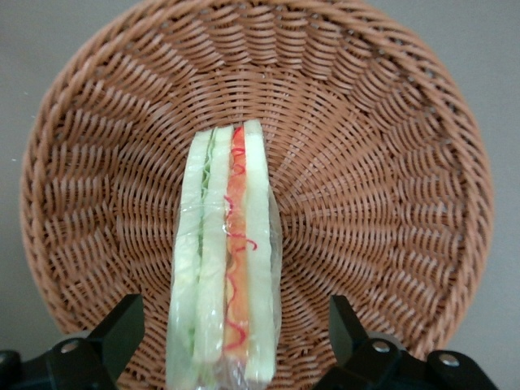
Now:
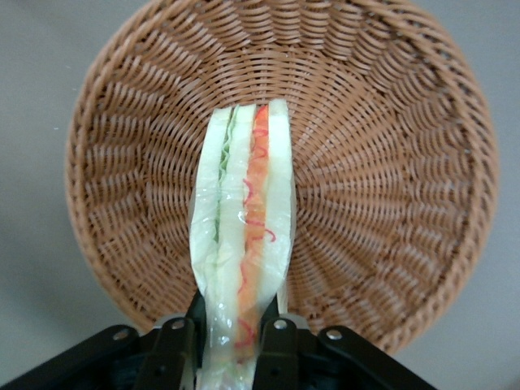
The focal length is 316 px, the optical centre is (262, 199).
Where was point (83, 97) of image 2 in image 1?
[38, 127]
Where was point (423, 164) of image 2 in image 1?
[412, 185]
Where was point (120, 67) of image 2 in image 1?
[80, 93]
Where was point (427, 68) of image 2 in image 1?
[412, 87]
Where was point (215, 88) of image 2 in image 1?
[188, 113]
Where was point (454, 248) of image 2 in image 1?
[451, 275]
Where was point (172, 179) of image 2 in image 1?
[145, 212]
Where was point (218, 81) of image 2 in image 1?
[191, 105]
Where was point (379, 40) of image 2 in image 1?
[360, 58]
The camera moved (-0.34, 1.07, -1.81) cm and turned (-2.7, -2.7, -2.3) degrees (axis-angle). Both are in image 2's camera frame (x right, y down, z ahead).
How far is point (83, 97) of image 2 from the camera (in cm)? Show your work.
Same point in image 1: (38, 127)
Lens distortion: small
Corrected for the turn = (38, 127) rotated by (2.7, 2.7, 2.3) degrees = (60, 105)
Disparity in x = 60 − 83 = -23 px
Pixels from centre = 60 − 262 = -202 px
Depth = (focal length × move right − pixels from centre × move ahead) / disparity = (316 × (-0.34) − (-202) × (-1.81)) / (-23) = (-107.44 − 365.62) / (-23) = -473.06 / (-23) = 20.6 cm
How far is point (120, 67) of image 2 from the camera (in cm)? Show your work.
Same point in image 1: (80, 93)
Lens distortion: small
Corrected for the turn = (80, 93) rotated by (2.7, 2.7, 2.3) degrees = (101, 72)
Disparity in x = 101 − 120 = -19 px
Pixels from centre = 101 − 262 = -161 px
Depth = (focal length × move right − pixels from centre × move ahead) / disparity = (316 × (-0.34) − (-161) × (-1.81)) / (-19) = (-107.44 − 291.41) / (-19) = -398.85 / (-19) = 21.0 cm
